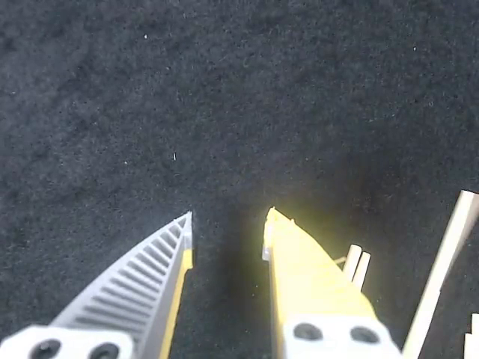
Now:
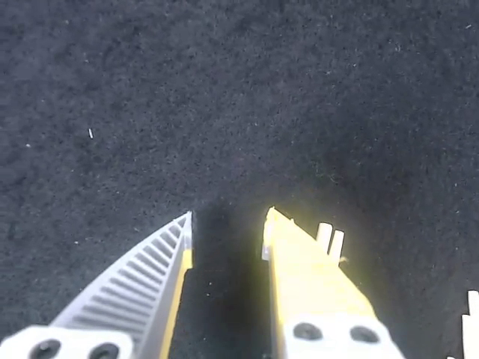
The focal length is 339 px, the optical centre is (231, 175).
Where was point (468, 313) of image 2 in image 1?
[470, 332]
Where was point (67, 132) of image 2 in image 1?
[155, 156]
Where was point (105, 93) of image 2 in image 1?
[188, 127]
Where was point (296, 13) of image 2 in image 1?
[346, 70]
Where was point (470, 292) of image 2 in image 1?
[473, 315]
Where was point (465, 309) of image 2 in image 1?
[468, 328]
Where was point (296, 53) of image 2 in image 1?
[343, 103]
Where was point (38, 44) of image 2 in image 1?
[140, 86]
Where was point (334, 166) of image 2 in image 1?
[367, 198]
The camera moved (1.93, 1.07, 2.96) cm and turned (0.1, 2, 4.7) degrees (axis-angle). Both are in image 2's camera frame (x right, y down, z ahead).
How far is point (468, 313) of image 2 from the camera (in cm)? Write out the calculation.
In image 1: (470, 332)
Lens distortion: small
With the camera's turn undone = (470, 332) rotated by (-0.1, -2, -4.7) degrees = (465, 310)
Parallax in x = 465 - 468 = -3 px, too small to triangulate
Depth by eye ≈ 16.3 cm
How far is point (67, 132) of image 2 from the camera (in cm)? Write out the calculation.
In image 1: (155, 156)
Lens distortion: small
With the camera's turn undone = (155, 156) rotated by (-0.1, -2, -4.7) degrees = (141, 163)
Parallax in x = 141 - 67 = 74 px
Pixels from centre = 141 - 231 = -90 px
Depth = (focal length * move right - pixels from centre * move ahead) / parallax = (339 * 1.93 - (-90) * 2.96) / 74 = (654.27 - (-266.4)) / 74 = 920.67 / 74 = 12.4 cm
